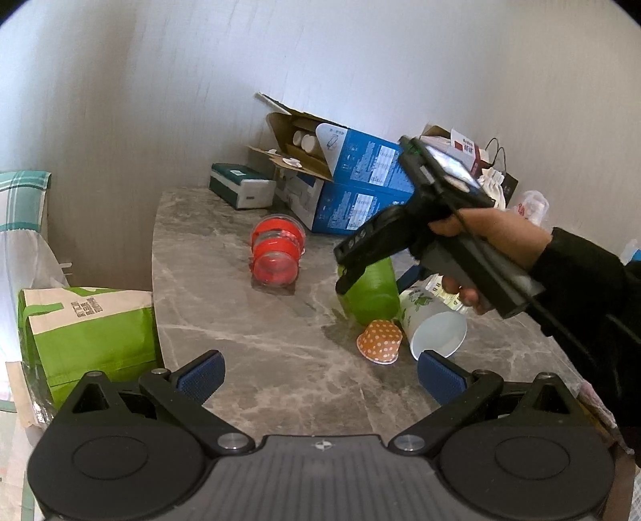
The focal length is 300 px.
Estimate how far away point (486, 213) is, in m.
0.204
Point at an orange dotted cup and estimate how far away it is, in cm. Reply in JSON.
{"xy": [379, 342], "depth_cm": 29.7}
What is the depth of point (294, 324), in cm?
32.4
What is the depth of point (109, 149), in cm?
47.4
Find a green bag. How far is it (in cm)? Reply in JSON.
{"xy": [86, 333], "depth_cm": 28.8}
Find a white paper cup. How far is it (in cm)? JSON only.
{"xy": [435, 329], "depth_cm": 29.9}
